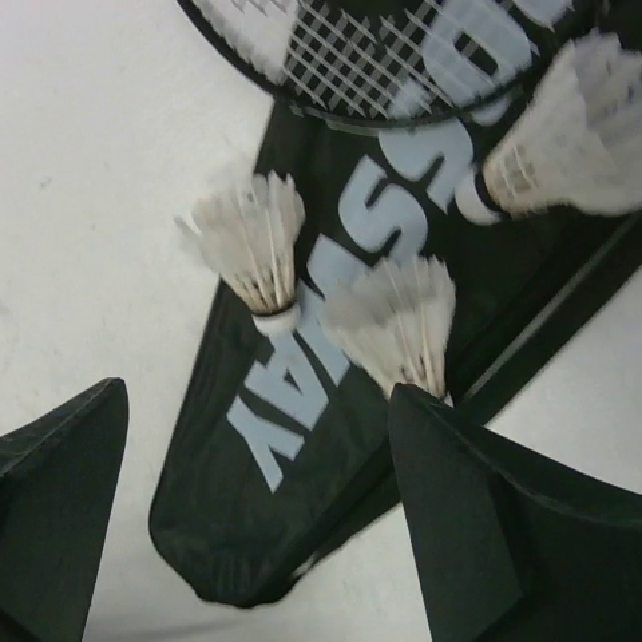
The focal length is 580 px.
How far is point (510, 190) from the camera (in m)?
0.244
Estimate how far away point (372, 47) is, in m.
0.273
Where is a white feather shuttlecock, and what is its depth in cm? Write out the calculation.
Location: (387, 317)
Endpoints: (381, 388), (392, 261)
Size in the image = sqrt((392 - 381)^2 + (388 - 261)^2) = 127 px
True size ≈ 6.5 cm
Depth = focal length * true size / size in the image = 580 * 6.5 / 127 = 29.7 cm
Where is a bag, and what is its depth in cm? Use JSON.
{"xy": [277, 484], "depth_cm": 35.8}
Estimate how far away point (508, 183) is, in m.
0.242
